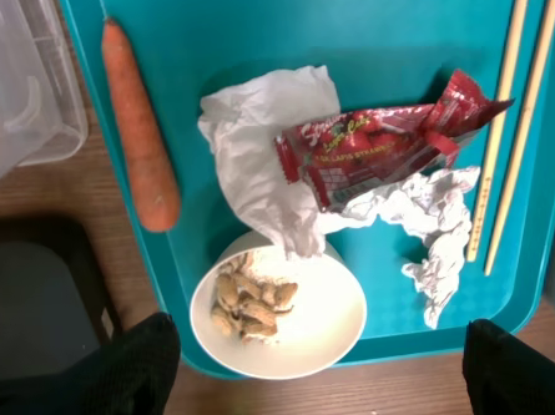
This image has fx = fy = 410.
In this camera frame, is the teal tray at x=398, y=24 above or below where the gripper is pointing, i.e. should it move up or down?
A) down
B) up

B

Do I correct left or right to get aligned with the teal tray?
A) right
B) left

A

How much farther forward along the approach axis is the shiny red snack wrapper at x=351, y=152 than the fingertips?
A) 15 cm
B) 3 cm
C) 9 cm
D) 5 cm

A

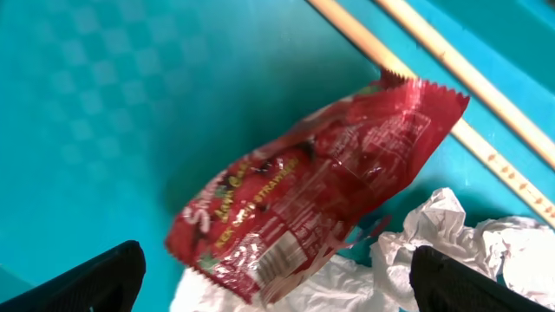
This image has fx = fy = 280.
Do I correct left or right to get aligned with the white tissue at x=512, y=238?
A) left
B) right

B

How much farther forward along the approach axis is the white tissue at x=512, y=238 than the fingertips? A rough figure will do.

2 cm

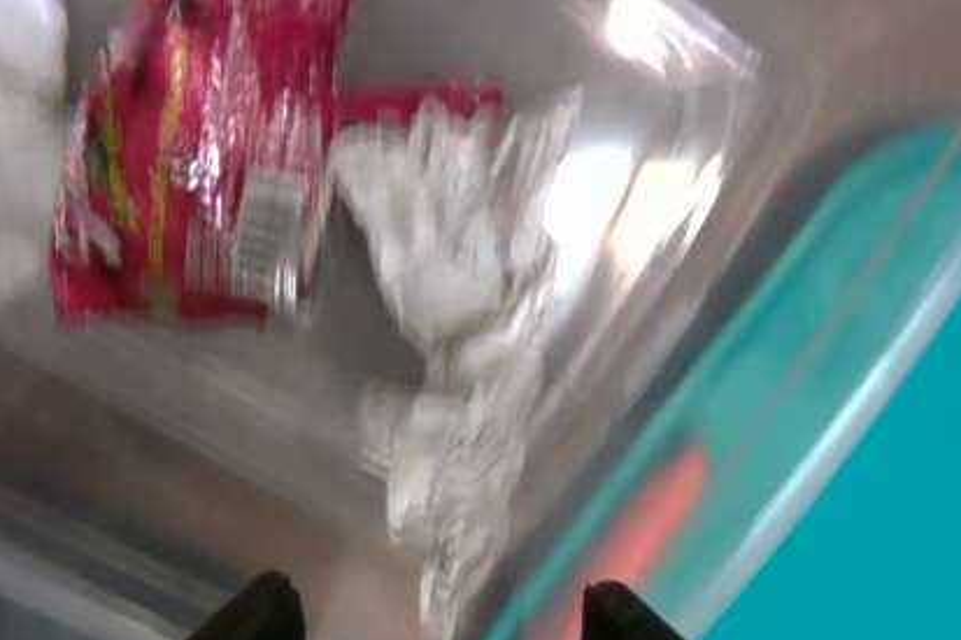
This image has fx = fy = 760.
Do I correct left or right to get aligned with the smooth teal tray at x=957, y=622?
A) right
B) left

A

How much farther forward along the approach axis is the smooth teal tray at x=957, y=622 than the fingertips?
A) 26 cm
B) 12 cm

B

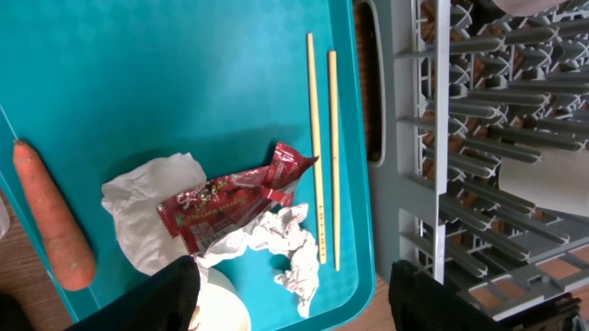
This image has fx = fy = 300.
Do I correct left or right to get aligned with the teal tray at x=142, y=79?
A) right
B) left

B

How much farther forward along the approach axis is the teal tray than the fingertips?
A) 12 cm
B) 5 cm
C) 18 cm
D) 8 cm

C

